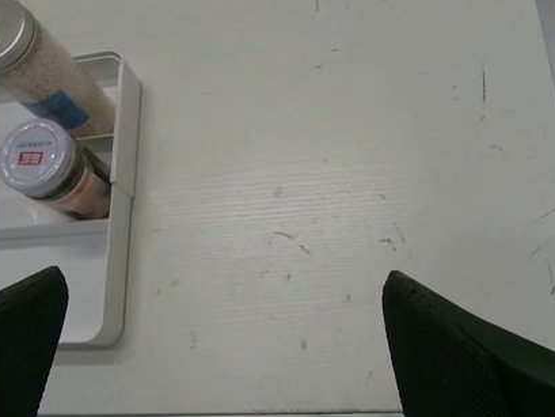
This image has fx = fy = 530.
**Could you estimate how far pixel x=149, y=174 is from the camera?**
19 in

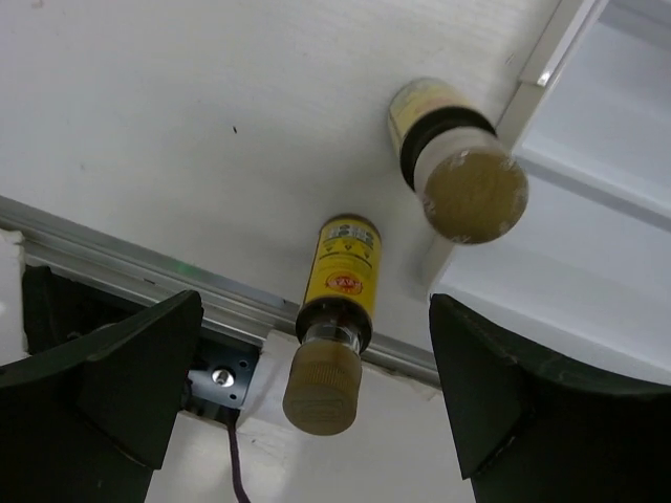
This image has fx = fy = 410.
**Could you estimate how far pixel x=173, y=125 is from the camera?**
10 in

